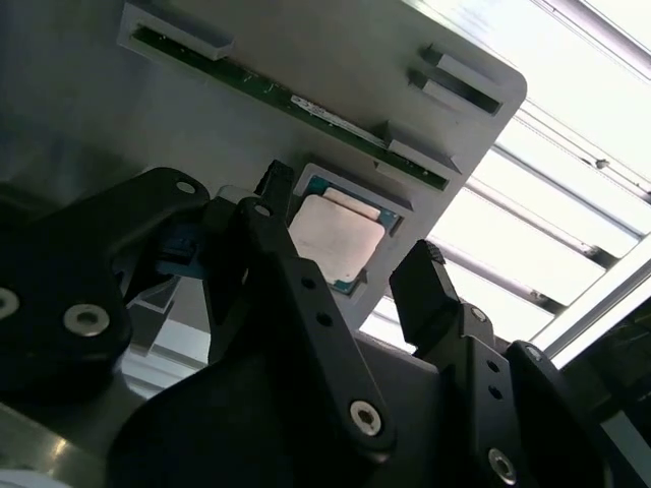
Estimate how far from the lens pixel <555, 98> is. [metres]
0.183 m.
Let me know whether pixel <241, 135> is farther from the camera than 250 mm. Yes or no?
No.
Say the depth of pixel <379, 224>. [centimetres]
19.6 cm.
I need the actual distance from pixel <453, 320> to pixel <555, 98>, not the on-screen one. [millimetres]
128 mm.
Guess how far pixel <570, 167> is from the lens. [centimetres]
20.0 cm.
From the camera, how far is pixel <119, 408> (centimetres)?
6.1 cm.
